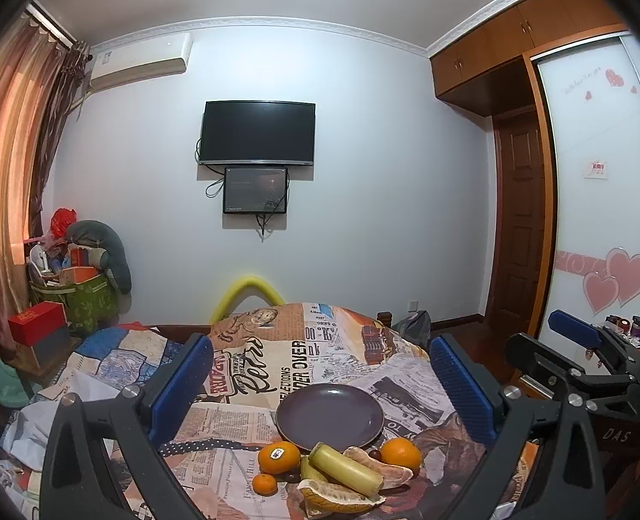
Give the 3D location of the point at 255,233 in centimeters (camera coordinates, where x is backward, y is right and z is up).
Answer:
(-165.1, -41.4, 17.0)

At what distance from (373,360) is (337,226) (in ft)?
3.98

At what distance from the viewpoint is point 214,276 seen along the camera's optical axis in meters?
1.62

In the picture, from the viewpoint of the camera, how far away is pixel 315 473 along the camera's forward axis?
0.27m

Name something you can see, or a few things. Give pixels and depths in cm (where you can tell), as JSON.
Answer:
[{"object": "small mandarin", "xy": [264, 484], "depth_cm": 24.4}, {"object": "newspaper-print cloth", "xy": [254, 370], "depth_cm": 62.0}, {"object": "pale green sugarcane stick", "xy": [346, 469], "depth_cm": 25.6}, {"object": "green bag", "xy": [88, 302]}, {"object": "dark purple plate", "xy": [329, 413], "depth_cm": 44.2}, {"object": "wardrobe", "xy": [599, 178]}]

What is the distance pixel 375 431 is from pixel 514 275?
2174 millimetres

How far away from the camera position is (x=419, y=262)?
78.47 inches

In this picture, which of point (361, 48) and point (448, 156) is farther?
point (448, 156)

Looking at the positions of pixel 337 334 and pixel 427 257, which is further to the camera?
pixel 427 257

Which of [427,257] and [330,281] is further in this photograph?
[427,257]

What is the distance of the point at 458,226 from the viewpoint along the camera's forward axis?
80.34 inches

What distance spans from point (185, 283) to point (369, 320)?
1248 mm

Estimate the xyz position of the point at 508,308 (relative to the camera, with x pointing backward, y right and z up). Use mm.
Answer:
(-1891, 1695, -436)

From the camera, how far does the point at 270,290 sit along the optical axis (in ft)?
5.59

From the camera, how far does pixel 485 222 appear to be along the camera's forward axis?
212.5 centimetres

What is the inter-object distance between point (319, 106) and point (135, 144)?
4.319 feet

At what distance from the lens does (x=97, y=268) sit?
4.024 feet

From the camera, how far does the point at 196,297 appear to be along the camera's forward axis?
5.277ft
